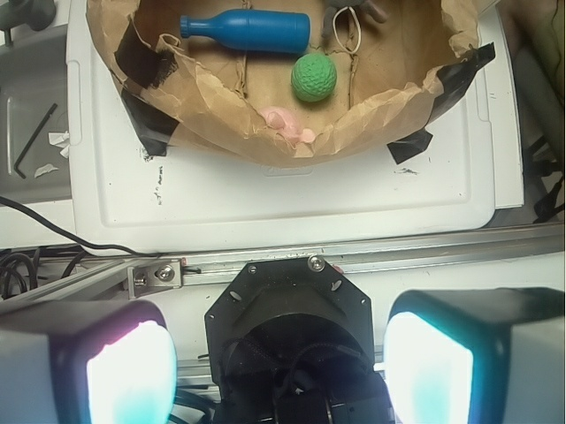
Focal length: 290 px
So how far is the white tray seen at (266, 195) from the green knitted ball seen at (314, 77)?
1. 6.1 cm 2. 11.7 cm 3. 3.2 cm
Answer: 2. 11.7 cm
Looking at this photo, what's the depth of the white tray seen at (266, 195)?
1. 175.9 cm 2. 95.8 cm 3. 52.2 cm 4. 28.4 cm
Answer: 4. 28.4 cm
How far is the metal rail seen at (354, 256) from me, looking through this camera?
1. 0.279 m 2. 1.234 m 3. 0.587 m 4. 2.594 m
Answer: 1. 0.279 m
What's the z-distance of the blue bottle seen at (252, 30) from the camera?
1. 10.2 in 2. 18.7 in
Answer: 1. 10.2 in
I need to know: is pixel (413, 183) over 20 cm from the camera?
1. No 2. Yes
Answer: 2. Yes
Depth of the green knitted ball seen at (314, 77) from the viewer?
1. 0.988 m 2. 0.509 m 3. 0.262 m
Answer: 3. 0.262 m
